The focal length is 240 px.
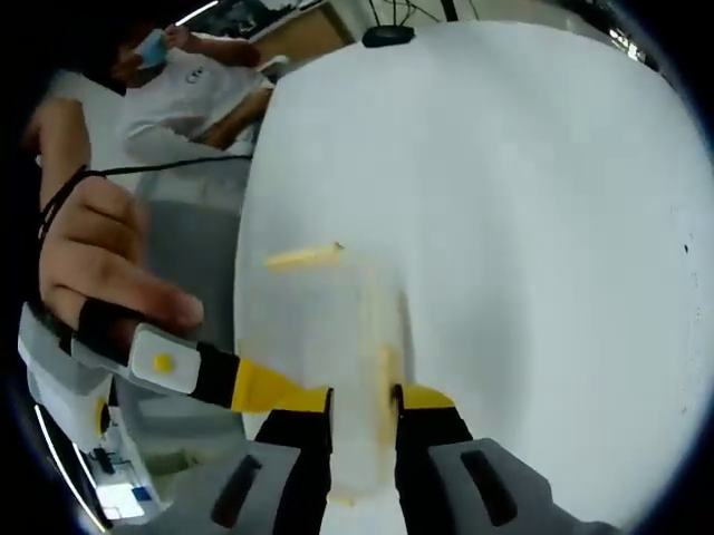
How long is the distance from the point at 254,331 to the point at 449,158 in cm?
28.0

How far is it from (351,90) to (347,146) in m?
0.119

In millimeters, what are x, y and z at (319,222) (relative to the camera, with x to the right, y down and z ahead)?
(-42, -54, 239)

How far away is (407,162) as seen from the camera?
0.688 ft

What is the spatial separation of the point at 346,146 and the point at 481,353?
0.251 m

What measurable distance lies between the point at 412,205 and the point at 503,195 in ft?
0.275

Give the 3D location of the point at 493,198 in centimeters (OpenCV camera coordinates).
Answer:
(11.4, -6.5, 17.2)

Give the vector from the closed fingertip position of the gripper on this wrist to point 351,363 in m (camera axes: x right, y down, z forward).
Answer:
(-0.019, 0.024, 0.071)

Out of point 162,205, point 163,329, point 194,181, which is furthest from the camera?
point 194,181

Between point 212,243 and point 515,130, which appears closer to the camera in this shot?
point 515,130

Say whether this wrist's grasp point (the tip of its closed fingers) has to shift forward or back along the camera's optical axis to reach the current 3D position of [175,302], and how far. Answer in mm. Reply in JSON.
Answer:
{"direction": "back", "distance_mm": 47}

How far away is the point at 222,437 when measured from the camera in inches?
8.71

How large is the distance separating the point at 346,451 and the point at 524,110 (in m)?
0.406

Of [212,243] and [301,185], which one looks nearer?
[301,185]

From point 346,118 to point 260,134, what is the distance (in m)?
0.180

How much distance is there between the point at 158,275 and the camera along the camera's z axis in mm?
227

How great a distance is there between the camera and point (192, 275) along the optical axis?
0.874ft

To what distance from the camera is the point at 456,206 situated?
185mm

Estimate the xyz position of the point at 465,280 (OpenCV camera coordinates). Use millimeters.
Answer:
(83, 4, 173)

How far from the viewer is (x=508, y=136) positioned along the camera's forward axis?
171 mm

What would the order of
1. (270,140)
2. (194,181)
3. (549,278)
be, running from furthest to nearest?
(270,140), (194,181), (549,278)

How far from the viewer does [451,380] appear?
16.4 centimetres

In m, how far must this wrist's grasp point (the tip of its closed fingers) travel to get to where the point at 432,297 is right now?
0.080

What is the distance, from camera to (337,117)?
0.858ft

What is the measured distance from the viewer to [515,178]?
0.165m

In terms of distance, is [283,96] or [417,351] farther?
[283,96]

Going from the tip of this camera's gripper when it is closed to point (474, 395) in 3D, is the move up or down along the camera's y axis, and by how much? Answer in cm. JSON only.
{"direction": "down", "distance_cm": 4.0}
